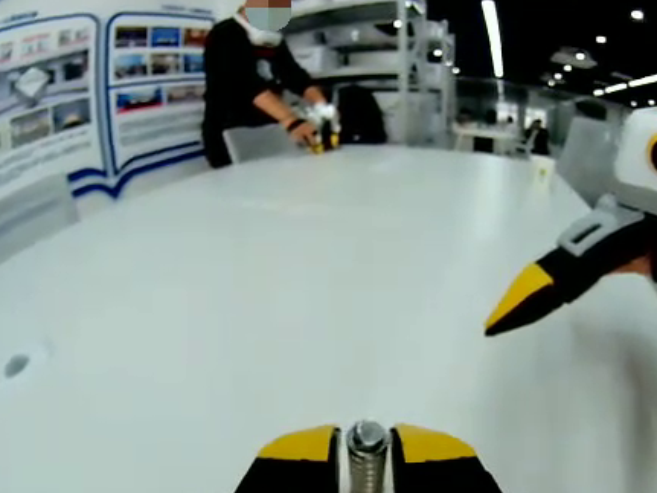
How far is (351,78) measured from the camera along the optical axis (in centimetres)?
228.5

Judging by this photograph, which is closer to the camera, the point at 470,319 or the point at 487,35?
the point at 470,319

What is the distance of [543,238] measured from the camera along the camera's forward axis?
405mm

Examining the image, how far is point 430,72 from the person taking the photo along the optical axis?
9.097ft

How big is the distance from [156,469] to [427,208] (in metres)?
0.531

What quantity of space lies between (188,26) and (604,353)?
270.9 cm

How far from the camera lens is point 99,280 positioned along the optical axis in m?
0.359

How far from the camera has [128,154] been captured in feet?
5.800

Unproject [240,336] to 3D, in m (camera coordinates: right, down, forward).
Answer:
(-0.073, 0.071, 0.249)

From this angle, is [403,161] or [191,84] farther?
[191,84]

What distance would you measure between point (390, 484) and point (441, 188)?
2.140ft

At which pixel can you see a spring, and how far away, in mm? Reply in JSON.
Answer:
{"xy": [368, 475], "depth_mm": 105}

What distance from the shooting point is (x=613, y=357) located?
174mm

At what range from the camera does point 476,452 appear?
0.136 meters

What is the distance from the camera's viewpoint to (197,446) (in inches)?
5.97

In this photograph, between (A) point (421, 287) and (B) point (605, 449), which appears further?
(A) point (421, 287)

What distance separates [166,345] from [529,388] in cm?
27.8

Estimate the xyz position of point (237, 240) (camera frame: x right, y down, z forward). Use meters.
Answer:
(-0.129, -0.010, 0.444)
